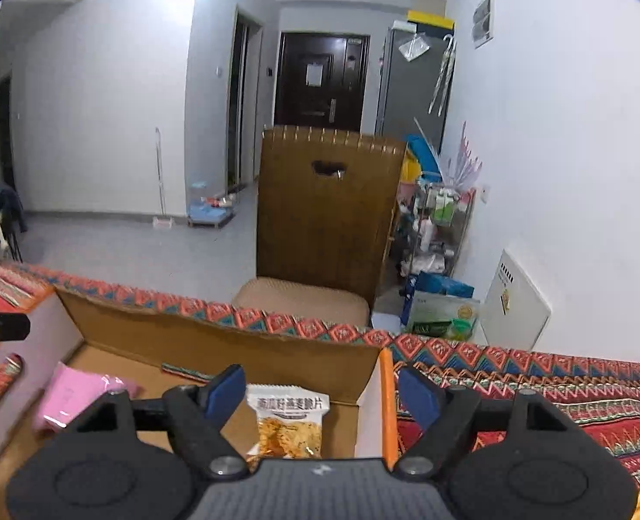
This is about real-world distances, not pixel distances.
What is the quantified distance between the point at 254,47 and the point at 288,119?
121.6cm

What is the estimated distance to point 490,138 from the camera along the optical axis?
1349 millimetres

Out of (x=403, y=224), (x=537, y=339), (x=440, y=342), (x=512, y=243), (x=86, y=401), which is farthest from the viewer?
(x=403, y=224)

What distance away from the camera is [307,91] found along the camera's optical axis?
3985 mm

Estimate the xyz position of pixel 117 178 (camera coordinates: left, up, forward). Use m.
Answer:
(1.830, 0.795, 2.460)

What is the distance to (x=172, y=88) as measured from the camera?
6.820 feet

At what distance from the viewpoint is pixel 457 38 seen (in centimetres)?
192.4

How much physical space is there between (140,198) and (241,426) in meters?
2.856

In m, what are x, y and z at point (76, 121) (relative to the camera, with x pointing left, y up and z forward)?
(2.336, 1.426, 2.247)

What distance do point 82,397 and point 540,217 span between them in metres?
1.159

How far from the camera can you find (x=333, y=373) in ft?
0.768

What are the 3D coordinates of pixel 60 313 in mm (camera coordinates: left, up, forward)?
(264, -45, 245)

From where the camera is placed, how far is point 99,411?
0.215 feet

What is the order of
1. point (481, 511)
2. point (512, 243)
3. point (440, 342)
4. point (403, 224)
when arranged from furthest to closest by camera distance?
point (403, 224) > point (512, 243) > point (440, 342) > point (481, 511)

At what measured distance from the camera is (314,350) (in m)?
0.230

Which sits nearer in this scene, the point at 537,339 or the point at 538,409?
the point at 538,409

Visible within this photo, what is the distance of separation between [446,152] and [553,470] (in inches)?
99.30

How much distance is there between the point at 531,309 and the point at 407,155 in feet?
5.554

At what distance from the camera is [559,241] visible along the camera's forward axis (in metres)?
0.744

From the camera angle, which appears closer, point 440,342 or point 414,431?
point 414,431

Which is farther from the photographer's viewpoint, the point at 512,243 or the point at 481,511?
the point at 512,243

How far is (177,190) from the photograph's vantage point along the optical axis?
8.076ft

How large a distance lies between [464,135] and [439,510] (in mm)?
2153
